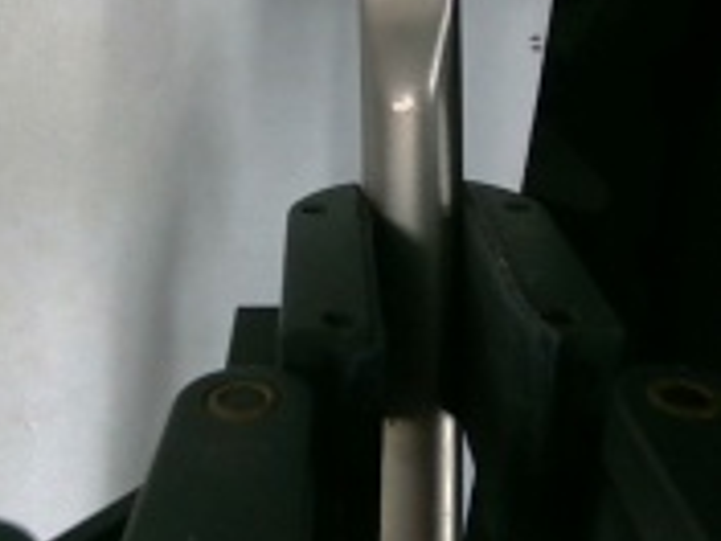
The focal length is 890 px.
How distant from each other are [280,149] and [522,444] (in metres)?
0.078

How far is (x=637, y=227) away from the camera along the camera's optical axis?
0.227 m

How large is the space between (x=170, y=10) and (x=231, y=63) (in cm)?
1.2

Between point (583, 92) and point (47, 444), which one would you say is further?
point (583, 92)

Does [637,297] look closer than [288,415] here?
No

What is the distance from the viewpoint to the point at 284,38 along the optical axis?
13.8 centimetres

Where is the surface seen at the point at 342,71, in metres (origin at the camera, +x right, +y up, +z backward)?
(-0.003, 0.032, -0.142)

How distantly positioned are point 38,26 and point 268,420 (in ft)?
0.274

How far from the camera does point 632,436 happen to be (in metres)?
0.065

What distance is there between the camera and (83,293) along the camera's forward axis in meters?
0.133

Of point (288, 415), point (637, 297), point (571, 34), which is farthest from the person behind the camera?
point (637, 297)

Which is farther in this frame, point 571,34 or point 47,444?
point 571,34

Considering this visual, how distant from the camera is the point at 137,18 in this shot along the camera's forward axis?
0.424 feet

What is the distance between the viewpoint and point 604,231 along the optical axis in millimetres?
224

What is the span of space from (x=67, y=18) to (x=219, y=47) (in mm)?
23

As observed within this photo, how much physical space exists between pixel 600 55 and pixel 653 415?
163 millimetres

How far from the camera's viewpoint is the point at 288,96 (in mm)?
140

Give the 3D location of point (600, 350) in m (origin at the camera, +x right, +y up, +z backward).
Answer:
(0.019, -0.006, -0.071)

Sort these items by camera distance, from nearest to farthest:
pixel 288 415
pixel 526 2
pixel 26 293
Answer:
pixel 288 415, pixel 26 293, pixel 526 2

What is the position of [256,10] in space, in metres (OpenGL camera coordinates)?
(-0.016, 0.041, -0.135)

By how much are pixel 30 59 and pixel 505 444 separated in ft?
0.290

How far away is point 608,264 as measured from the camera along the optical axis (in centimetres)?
22.7

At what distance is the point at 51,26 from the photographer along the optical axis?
0.125m
